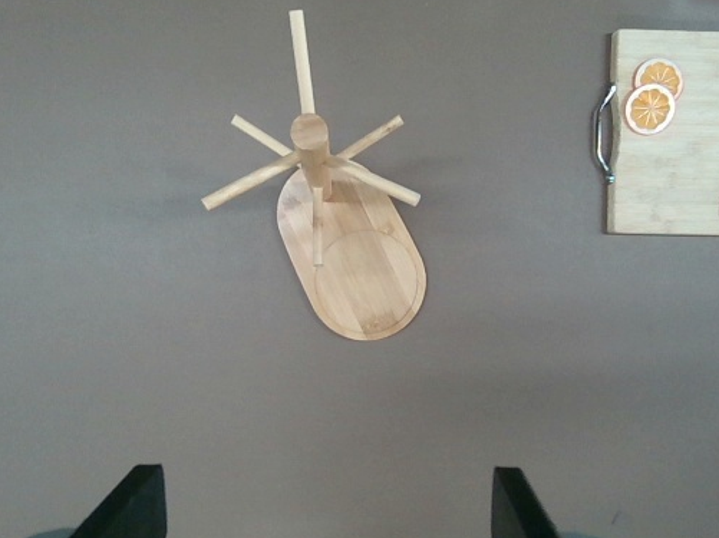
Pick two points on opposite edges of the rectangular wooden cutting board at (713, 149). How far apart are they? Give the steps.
Real span ≈ 23.6 cm
Opposite edges: (712, 235), (715, 34)
Span in the image = √((715 - 712)² + (235 - 34)²) = 201 px
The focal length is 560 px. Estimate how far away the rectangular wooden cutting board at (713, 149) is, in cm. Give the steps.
Distance from the camera = focal length · real span / span in the image = 560 · 23.6 / 201 = 65.8 cm
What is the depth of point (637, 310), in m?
0.675
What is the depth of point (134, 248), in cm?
63.9
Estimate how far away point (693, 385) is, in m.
0.682
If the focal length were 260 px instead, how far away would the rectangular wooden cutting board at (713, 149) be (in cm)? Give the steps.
Distance from the camera = focal length · real span / span in the image = 260 · 23.6 / 201 = 30.5 cm
